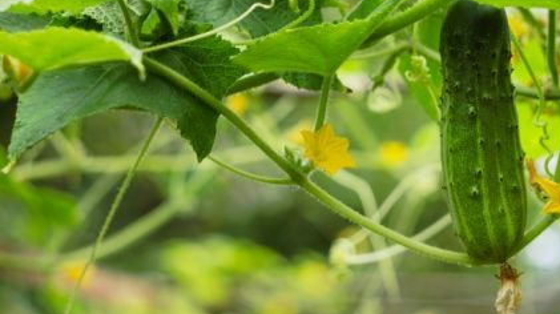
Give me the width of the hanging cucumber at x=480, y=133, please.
34 millimetres

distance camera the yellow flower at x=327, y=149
709 millimetres

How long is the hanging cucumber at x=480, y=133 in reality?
114 millimetres

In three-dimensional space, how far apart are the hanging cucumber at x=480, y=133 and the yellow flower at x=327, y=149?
69 millimetres

